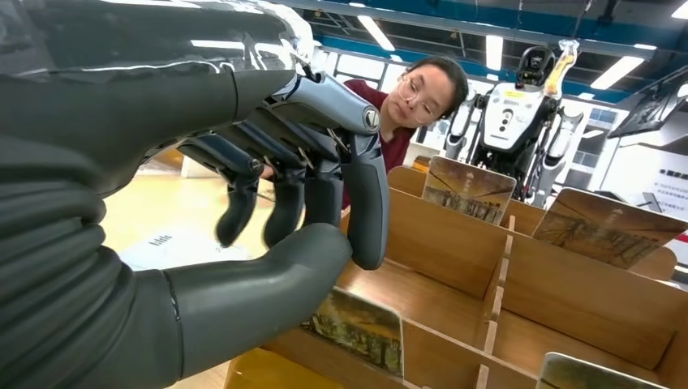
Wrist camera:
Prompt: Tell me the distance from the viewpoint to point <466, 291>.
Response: Point <466, 291> is at a depth of 24.5 centimeters.

